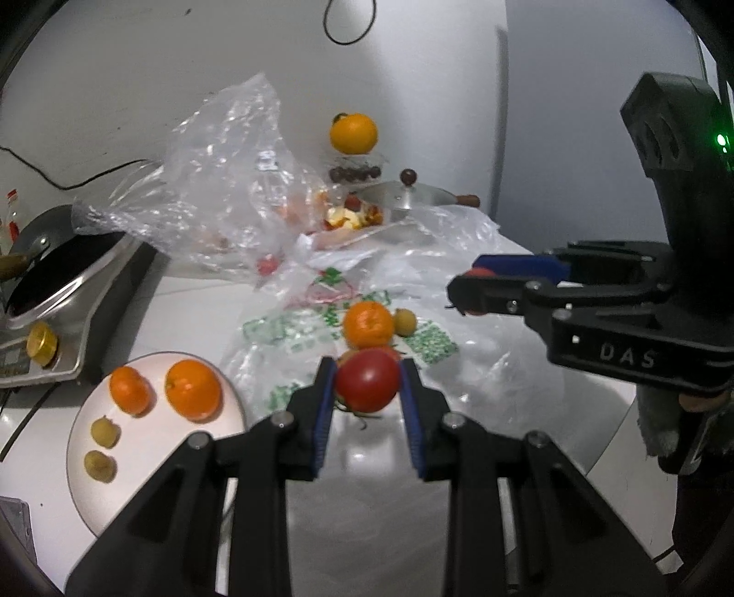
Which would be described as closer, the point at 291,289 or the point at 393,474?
the point at 393,474

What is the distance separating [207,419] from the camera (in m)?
0.17

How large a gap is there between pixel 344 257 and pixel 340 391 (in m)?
0.20

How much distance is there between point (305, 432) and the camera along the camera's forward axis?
0.07 metres

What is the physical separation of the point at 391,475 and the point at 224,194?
13.19 inches

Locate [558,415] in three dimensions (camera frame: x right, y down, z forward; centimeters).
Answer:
(16.2, 9.9, 17.8)

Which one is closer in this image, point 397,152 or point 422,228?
point 422,228

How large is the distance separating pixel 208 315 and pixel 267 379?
13.4 cm

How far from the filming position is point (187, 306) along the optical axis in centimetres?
30.3

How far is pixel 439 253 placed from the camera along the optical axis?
0.29m

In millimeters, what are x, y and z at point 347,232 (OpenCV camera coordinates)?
(-17, -66, 284)

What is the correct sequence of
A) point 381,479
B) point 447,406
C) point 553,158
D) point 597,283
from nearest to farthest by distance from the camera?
point 447,406 < point 597,283 < point 381,479 < point 553,158

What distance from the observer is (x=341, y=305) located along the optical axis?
0.29 metres

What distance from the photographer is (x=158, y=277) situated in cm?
36.4

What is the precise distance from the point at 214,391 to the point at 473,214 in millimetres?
304

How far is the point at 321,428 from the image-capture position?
7.8 cm

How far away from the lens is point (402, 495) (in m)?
0.14
